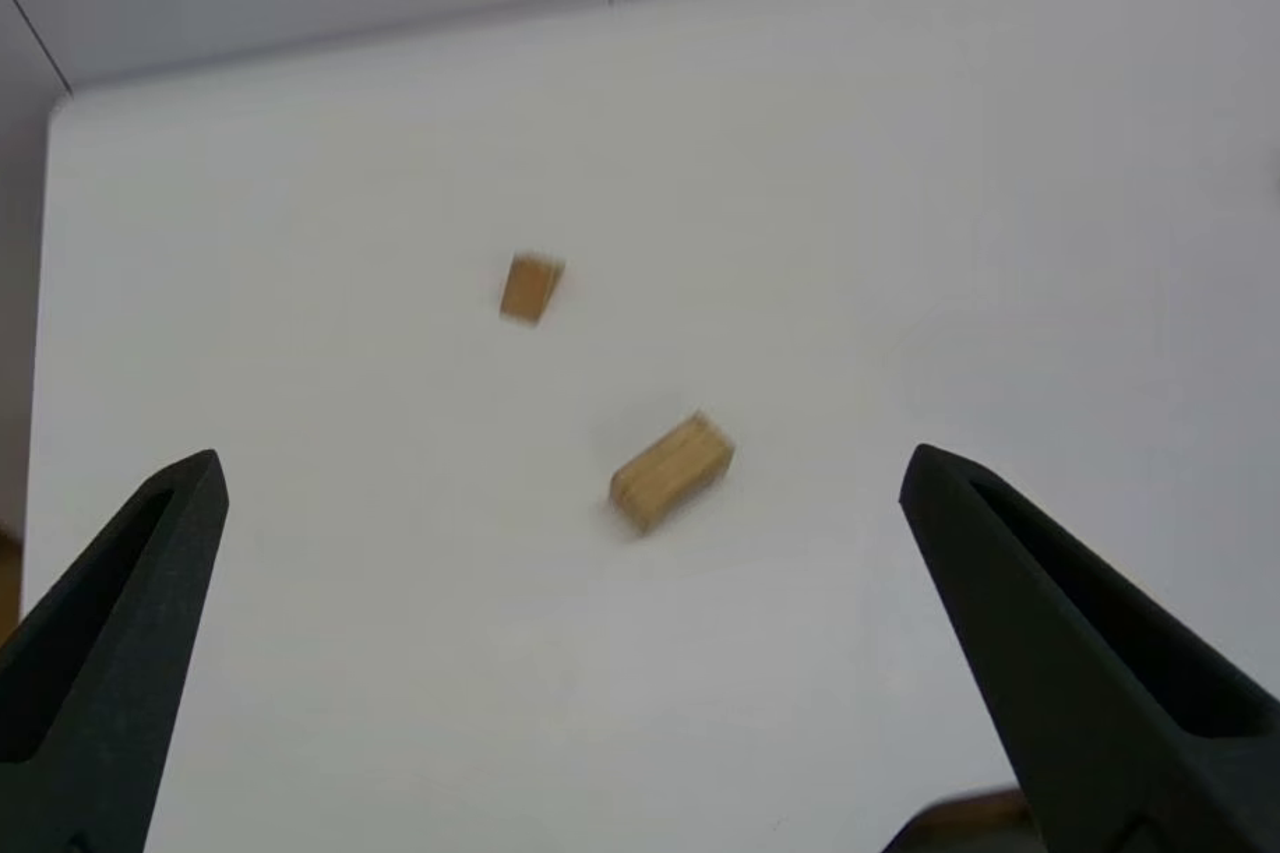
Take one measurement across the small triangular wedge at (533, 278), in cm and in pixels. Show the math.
Real size ≈ 4.0 cm
Edges: (521, 321), (540, 255)
Size in the image = √((540 - 521)² + (321 - 255)²) = 69 px
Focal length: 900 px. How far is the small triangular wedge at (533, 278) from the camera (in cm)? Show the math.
Distance = focal length × real size / size in the image = 900 × 4.0 / 69 = 52.2 cm
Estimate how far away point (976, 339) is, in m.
0.52
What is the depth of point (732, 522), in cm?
48.4
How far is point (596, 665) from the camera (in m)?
0.46
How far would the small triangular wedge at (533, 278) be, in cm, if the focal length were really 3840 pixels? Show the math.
Distance = focal length × real size / size in the image = 3840 × 4.0 / 69 = 222.6 cm
